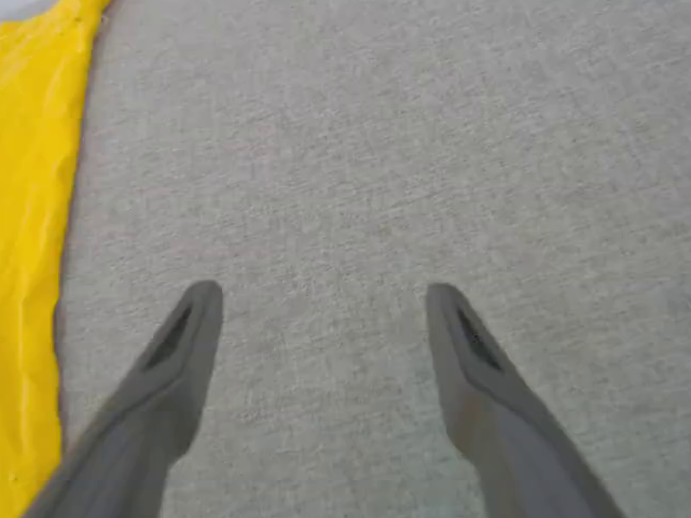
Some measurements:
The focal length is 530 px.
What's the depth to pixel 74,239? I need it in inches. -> 8.1 inches or so.
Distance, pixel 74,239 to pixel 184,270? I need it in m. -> Around 0.054 metres.
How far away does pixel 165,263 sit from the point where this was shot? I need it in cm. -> 19.0 centimetres, roughly.
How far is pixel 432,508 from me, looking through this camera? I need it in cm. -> I'd estimate 14.1 centimetres.
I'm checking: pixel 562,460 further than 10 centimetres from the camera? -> No
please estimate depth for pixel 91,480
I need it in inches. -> 2.6 inches.
